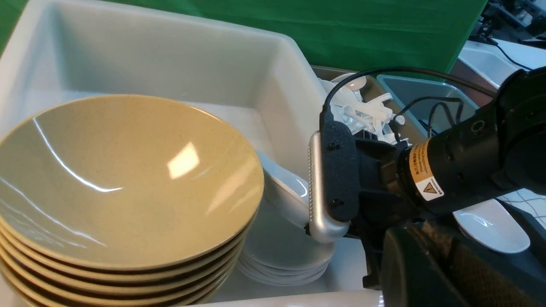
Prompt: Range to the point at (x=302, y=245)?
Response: approx. 46.0 cm

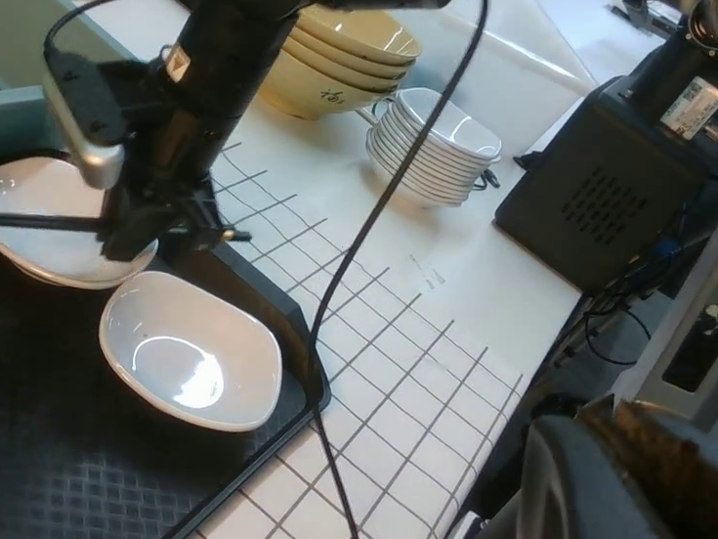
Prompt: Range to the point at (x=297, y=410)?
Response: approx. 62.0 cm

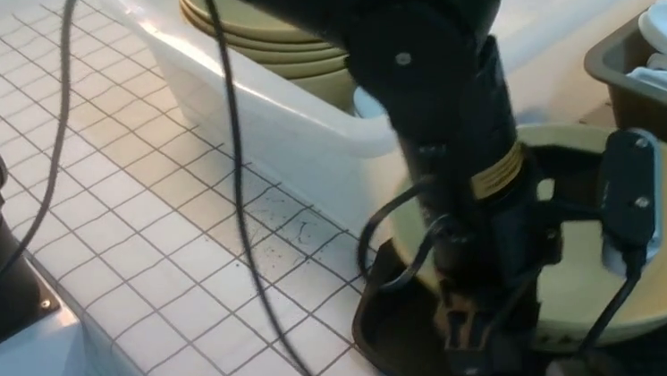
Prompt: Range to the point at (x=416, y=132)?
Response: approx. 38.2 cm

